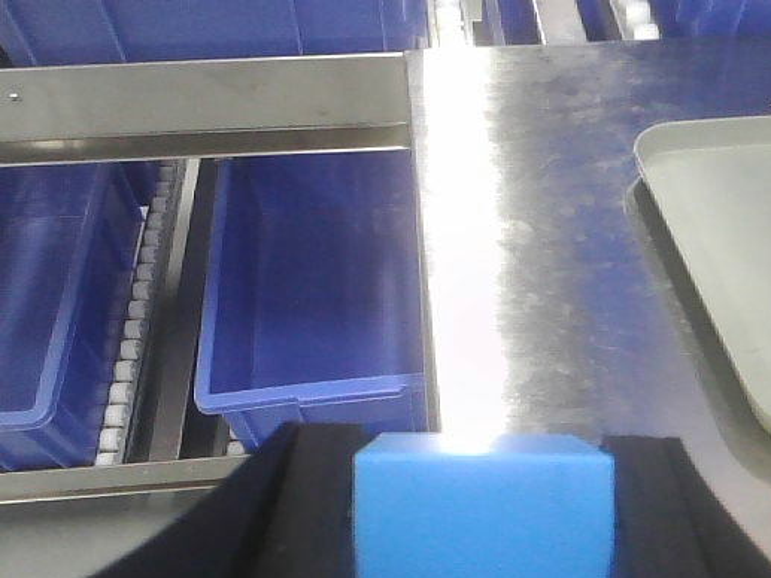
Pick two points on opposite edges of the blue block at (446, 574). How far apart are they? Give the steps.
Actual size ≈ 3.3 cm
Edges: (358, 574), (607, 574)
Size in pixels = 607 - 358 = 249 px
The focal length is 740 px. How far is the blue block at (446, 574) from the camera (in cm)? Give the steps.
Depth = focal length * actual size / size in pixels = 740 * 3.3 / 249 = 9.8 cm
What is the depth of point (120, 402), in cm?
103.1
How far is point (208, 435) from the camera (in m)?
1.01
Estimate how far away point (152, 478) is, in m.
0.97
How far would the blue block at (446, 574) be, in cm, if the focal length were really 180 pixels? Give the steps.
Depth = focal length * actual size / size in pixels = 180 * 3.3 / 249 = 2.4 cm
